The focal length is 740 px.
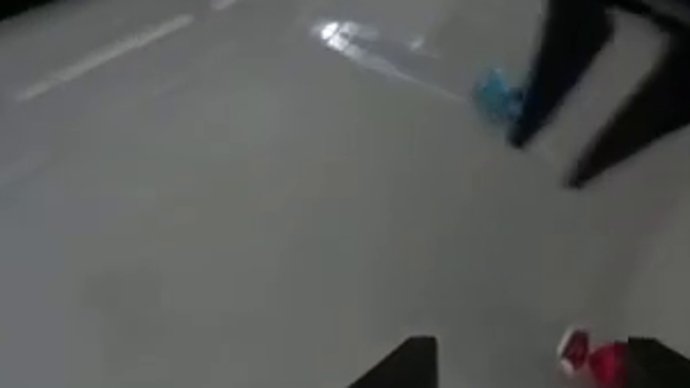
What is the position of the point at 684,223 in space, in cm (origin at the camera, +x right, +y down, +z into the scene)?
(18.1, 1.5, 37.5)

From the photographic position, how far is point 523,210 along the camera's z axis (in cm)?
37.5

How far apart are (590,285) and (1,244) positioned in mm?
256

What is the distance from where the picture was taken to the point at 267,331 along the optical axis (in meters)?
0.304

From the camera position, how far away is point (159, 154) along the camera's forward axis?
15.43 inches

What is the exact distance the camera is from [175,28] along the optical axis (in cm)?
49.9

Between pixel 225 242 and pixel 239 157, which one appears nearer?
pixel 225 242

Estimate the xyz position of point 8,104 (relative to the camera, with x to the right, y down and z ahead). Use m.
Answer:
(-0.169, -0.045, 0.417)

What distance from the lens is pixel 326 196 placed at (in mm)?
374

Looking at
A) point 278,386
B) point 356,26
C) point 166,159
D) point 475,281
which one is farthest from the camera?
point 356,26

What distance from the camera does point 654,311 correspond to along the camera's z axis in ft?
1.054

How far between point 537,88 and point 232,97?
7.80 inches

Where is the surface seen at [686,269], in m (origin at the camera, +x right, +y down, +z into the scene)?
(0.169, 0.037, 0.346)

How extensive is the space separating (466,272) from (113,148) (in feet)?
0.614

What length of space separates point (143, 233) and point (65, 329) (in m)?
0.060

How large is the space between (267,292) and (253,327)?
0.020m

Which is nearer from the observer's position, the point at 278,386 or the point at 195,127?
the point at 278,386

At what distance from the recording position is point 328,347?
0.298 metres

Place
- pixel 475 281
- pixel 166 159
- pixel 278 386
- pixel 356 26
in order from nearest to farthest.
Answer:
pixel 278 386 < pixel 475 281 < pixel 166 159 < pixel 356 26

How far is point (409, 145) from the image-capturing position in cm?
41.3

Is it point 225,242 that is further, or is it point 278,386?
point 225,242

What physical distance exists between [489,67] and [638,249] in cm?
18.5

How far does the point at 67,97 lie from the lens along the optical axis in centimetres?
42.7
